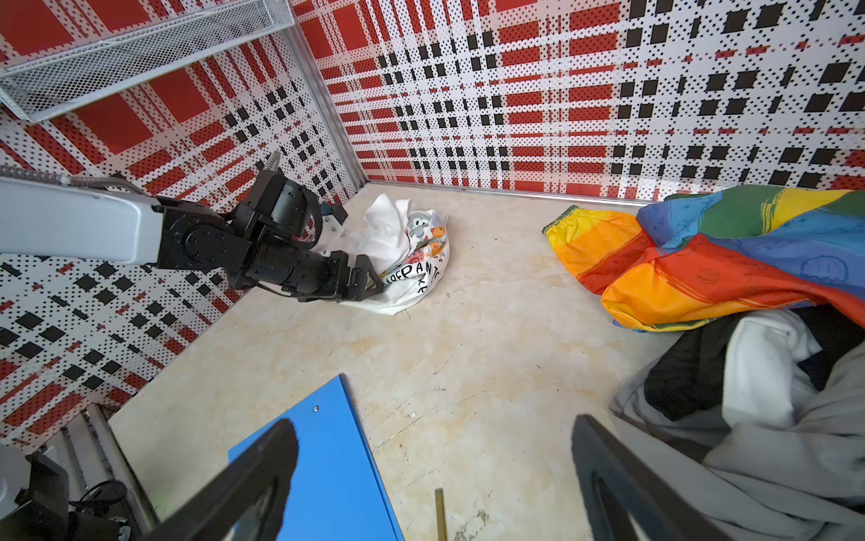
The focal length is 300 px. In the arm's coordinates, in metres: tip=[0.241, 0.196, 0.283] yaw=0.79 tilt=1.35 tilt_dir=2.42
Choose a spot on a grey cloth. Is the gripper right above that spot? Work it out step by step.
Grey cloth: pixel (776, 483)
Spot straight below the gripper: below the picture
Gap right in the picture ≈ 0.185 m
Gap up in the picture ≈ 0.025 m
Picture right, in the arm's axes = (cos(yaw), sin(yaw)) = (cos(0.79), sin(0.79)) = (0.704, 0.710)
Picture up, in the arm's axes = (-sin(yaw), cos(yaw)) = (-0.710, 0.704)
Move = gap right × picture right + gap up × picture up = 0.185 × (0.704, 0.710) + 0.025 × (-0.710, 0.704) = (0.112, 0.149) m
New position = tip + move = (0.241, 0.196) + (0.112, 0.149) = (0.353, 0.345) m
Distance to move = √(0.112² + 0.149²) = 0.186 m
Lined up (within 0.02 m)? 0.186 ≥ 0.02, so no
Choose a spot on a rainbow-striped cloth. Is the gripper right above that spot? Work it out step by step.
Rainbow-striped cloth: pixel (788, 237)
Spot straight below the gripper: below the picture
Gap right in the picture ≈ 0.272 m
Gap up in the picture ≈ 0.161 m
Picture right, in the arm's axes = (cos(yaw), sin(yaw)) = (cos(0.79), sin(0.79)) = (0.704, 0.710)
Picture up, in the arm's axes = (-sin(yaw), cos(yaw)) = (-0.710, 0.704)
Move = gap right × picture right + gap up × picture up = 0.272 × (0.704, 0.710) + 0.161 × (-0.710, 0.704) = (0.077, 0.306) m
New position = tip + move = (0.241, 0.196) + (0.077, 0.306) = (0.318, 0.502) m
Distance to move = √(0.077² + 0.306²) = 0.316 m
Lined up (within 0.02 m)? 0.316 ≥ 0.02, so no
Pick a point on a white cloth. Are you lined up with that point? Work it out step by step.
White cloth: pixel (767, 386)
Spot straight below the gripper: below the picture
Gap right in the picture ≈ 0.226 m
Gap up in the picture ≈ 0.085 m
Picture right, in the arm's axes = (cos(yaw), sin(yaw)) = (cos(0.79), sin(0.79)) = (0.704, 0.710)
Picture up, in the arm's axes = (-sin(yaw), cos(yaw)) = (-0.710, 0.704)
Move = gap right × picture right + gap up × picture up = 0.226 × (0.704, 0.710) + 0.085 × (-0.710, 0.704) = (0.099, 0.220) m
New position = tip + move = (0.241, 0.196) + (0.099, 0.220) = (0.340, 0.416) m
Distance to move = √(0.099² + 0.220²) = 0.241 m
Lined up (within 0.02 m)? 0.241 ≥ 0.02, so no
